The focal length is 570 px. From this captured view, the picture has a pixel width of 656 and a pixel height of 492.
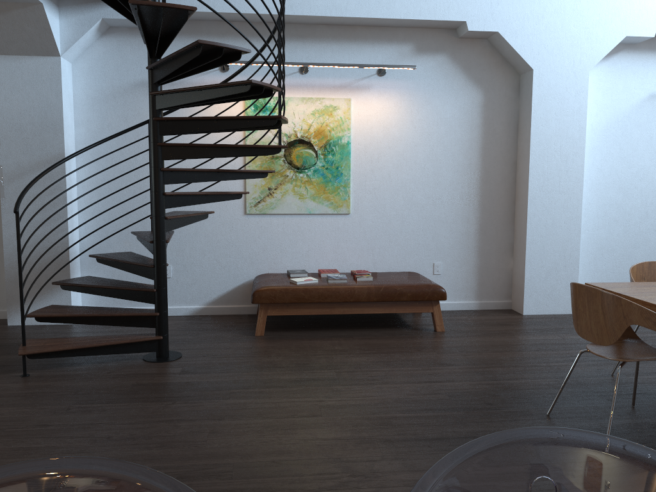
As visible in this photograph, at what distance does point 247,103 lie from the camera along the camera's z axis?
579 centimetres

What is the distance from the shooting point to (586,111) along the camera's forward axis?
588 centimetres

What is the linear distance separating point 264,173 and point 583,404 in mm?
2970

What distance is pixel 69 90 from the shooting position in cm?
552

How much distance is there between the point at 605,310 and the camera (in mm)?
2943

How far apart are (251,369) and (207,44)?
227 centimetres

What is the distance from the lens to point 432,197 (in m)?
6.11

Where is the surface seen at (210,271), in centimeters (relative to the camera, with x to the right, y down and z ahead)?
(-123, 26, 594)

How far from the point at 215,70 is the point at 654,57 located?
4.73 meters

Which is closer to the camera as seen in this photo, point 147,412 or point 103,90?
point 147,412

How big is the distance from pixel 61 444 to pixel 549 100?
529cm

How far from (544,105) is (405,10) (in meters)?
1.72

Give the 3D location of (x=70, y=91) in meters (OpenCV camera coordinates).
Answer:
(-2.51, -1.51, 5.55)

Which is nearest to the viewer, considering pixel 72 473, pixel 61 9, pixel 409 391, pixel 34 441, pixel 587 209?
pixel 72 473

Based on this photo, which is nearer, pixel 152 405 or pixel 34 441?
pixel 34 441

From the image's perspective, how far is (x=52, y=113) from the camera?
533cm

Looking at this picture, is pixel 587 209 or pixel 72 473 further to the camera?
pixel 587 209

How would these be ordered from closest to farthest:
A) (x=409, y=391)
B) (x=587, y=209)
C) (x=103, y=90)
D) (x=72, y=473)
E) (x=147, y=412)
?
(x=72, y=473) < (x=147, y=412) < (x=409, y=391) < (x=103, y=90) < (x=587, y=209)

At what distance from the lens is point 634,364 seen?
4376 millimetres

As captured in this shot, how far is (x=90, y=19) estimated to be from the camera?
17.3 feet

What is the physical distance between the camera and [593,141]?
6.23 metres

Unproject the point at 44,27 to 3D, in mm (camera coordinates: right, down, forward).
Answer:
(-2516, -1942, 5043)

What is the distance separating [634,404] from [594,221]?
3.25 metres
